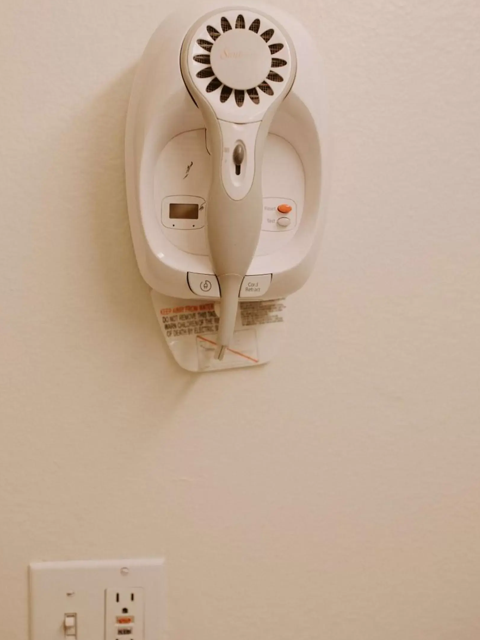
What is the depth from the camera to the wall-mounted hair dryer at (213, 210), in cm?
63.9
